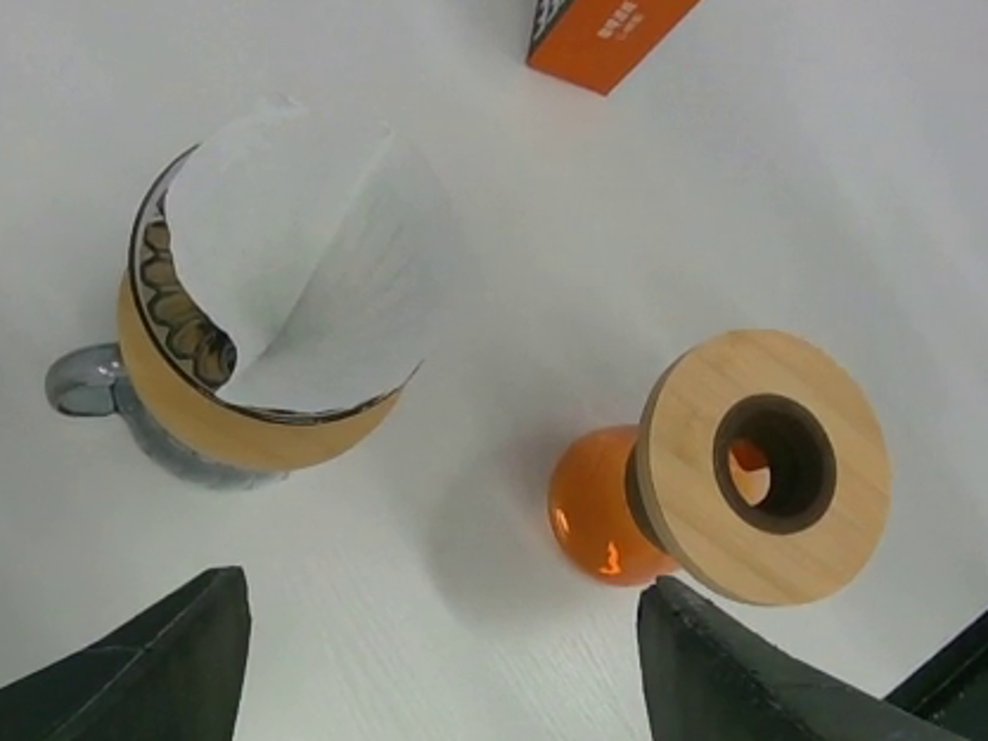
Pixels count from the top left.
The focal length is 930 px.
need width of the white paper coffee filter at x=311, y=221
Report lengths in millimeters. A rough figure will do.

about 95 mm

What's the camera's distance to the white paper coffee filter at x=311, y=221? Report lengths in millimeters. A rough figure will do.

about 347 mm

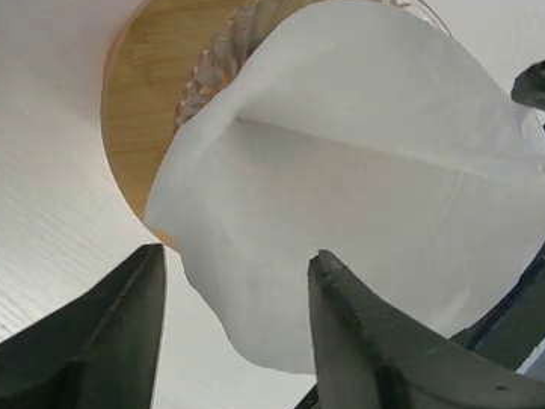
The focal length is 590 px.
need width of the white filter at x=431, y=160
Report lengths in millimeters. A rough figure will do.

about 87 mm

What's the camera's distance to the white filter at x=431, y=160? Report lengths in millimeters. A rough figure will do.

about 148 mm

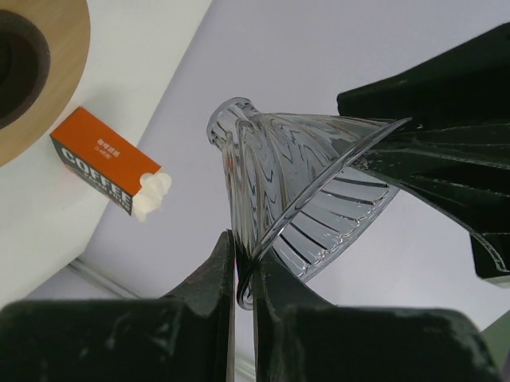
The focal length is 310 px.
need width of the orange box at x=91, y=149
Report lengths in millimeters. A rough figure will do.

about 127 mm

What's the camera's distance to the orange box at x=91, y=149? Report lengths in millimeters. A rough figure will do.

about 387 mm

